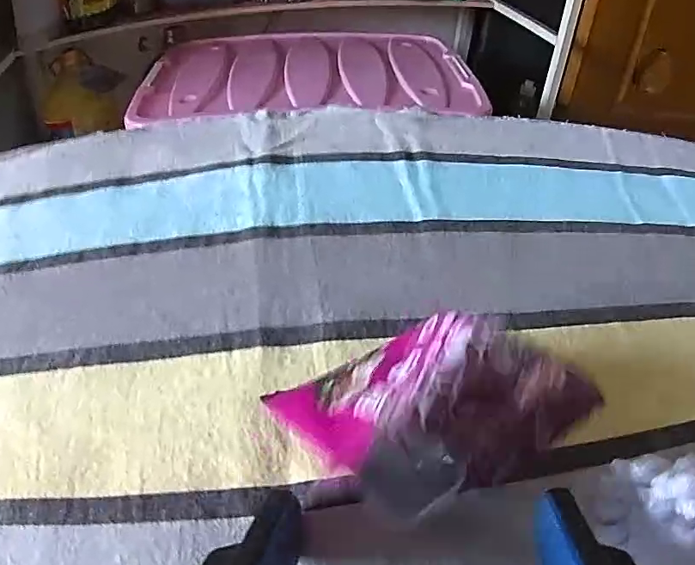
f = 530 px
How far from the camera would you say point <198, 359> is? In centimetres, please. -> 15.3cm.
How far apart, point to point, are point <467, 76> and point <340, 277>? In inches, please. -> Just about 29.2in.
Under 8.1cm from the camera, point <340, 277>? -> No.
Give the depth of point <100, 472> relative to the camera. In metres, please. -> About 0.124m from the camera.
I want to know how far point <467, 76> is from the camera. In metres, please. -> Roughly 0.809m from the viewpoint.
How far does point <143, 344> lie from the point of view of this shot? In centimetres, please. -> The camera is 15.6cm from point <143, 344>.
